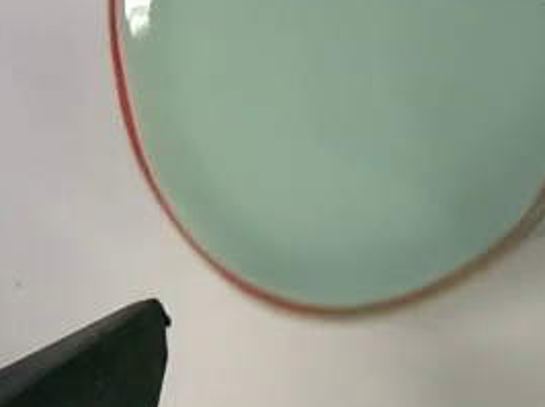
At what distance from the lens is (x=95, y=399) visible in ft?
0.40

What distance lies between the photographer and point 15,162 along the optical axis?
493mm

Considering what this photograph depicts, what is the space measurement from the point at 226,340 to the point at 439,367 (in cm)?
11.3

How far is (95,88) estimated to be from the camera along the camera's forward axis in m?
0.44

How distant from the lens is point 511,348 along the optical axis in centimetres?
27.6

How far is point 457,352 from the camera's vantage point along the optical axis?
0.953 ft

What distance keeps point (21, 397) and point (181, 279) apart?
0.29m

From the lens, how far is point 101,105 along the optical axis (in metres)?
0.43

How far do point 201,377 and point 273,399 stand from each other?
0.150ft

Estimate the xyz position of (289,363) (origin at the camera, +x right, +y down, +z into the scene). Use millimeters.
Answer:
(8, 68, 349)

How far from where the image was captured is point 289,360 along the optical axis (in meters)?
0.35

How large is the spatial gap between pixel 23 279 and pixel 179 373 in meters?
0.14

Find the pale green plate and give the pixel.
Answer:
[361, 62]

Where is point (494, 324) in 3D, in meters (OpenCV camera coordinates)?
(0.079, 0.043, 0.280)

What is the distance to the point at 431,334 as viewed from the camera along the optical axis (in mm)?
298
